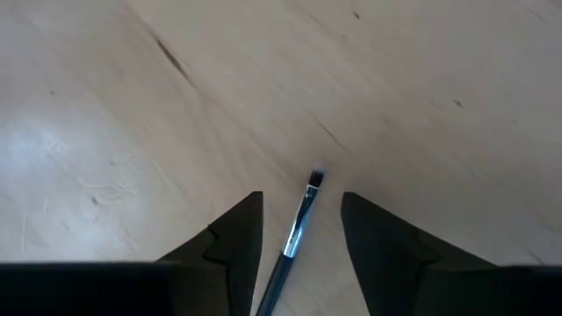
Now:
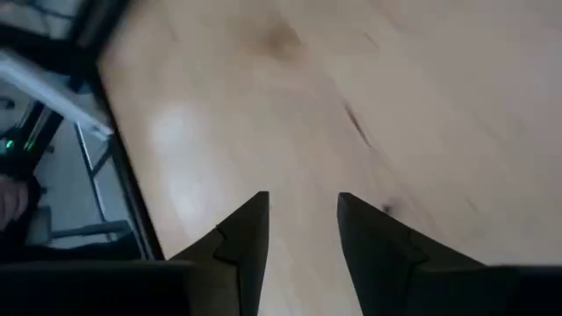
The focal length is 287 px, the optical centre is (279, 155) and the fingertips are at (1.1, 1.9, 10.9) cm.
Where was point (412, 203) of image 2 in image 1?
[264, 155]
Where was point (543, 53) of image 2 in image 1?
out of view
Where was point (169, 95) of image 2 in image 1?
out of view
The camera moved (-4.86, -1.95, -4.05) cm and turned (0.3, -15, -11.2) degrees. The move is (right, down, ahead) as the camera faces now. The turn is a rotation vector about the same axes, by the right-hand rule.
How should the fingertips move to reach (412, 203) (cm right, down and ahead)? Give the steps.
In image 1: (264, 155)
Lens distortion: small
With the camera's turn undone = (264, 155) rotated by (-0.3, 15, 11.2) degrees = (340, 161)
Disparity in x = 340 − 412 = -72 px
Pixels from centre = 340 − 279 = 61 px
Depth = (focal length × move right − pixels from centre × move ahead) ÷ disparity = (287 × (-4.86) − 61 × (-4.05)) ÷ (-72) = (-1394.82 − (-247.05)) ÷ (-72) = -1147.77 ÷ (-72) = 15.9 cm
Right of the camera = (x − centre x) × depth ÷ focal length = (412 − 279) × 15.9 ÷ 287 = 7.4 cm
Down from the camera = (y − centre y) × depth ÷ focal length = (203 − 155) × 15.9 ÷ 287 = 2.7 cm
From the fingertips = (right, down, depth) − fingertips = (7.4, 2.7, 15.9) − (1.1, 1.9, 10.9) = (6.3, 0.8, 5.0) cm
Is that point where the fingertips would close? no
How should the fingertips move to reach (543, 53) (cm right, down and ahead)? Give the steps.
In image 1: out of view, so can't triangulate
Depth by eye ≈ 12.9 cm
Right of the camera = (x − centre x) × depth ÷ focal length = (543 − 279) × 12.9 ÷ 287 = 11.9 cm
Down from the camera = (y − centre y) × depth ÷ focal length = (53 − 155) × 12.9 ÷ 287 = -4.6 cm
From the fingertips = (right, down, depth) − fingertips = (11.9, -4.6, 12.9) − (1.1, 1.9, 10.9) = (10.8, -6.5, 2.0) cm
Is that point where the fingertips would close? no
